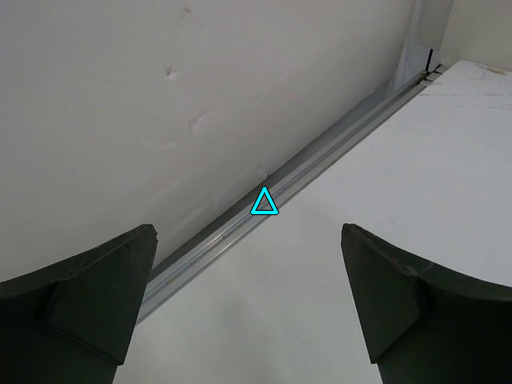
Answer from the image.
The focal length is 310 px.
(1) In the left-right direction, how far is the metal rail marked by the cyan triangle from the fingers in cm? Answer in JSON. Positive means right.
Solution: {"right_cm": 1.4}
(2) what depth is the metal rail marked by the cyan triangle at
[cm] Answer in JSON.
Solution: {"answer_cm": 39.9}
